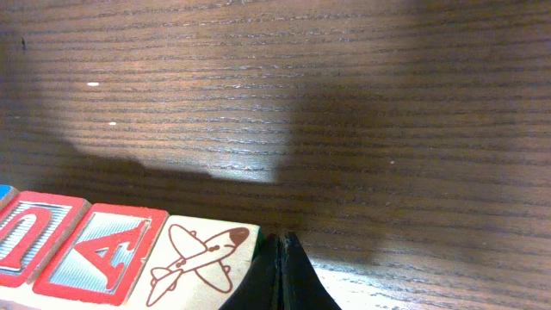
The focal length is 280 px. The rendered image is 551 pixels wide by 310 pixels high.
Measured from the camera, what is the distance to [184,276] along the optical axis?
0.263 feet

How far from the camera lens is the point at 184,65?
10.2 cm

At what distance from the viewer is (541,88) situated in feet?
0.257

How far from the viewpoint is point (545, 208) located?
8.2 cm

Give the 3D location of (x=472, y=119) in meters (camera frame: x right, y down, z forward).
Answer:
(0.060, -0.010, 0.083)

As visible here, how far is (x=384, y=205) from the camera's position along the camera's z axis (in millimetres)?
92

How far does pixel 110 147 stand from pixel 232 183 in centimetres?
5.4

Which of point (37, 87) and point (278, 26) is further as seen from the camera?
point (37, 87)

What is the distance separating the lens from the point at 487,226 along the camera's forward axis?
0.282 feet

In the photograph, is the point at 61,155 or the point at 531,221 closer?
the point at 531,221

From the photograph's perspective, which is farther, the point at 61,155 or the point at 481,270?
the point at 61,155

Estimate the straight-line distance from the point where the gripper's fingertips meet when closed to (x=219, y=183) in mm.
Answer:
32

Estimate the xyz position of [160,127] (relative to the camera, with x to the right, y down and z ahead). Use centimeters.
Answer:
(-4.3, -1.0, 10.8)

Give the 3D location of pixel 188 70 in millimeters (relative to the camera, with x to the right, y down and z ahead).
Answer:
(-31, -31, 102)

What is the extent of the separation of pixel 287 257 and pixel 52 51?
125 millimetres

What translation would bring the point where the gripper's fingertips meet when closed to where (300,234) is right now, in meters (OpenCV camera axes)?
(0.010, -0.006, 0.005)

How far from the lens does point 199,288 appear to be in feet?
0.255

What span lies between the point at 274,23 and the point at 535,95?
0.264 ft

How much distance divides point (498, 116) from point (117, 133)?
13.3cm

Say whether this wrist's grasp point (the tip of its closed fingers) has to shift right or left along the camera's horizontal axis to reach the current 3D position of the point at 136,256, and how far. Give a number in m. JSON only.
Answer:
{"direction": "left", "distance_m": 0.041}

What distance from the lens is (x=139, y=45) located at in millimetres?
105

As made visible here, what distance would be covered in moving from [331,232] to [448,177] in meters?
0.041

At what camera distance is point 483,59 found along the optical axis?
8.1cm

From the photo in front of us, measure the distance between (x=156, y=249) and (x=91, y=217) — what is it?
2.7 cm

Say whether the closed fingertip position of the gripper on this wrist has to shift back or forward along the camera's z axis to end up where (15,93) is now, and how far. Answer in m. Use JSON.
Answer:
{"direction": "forward", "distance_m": 0.027}
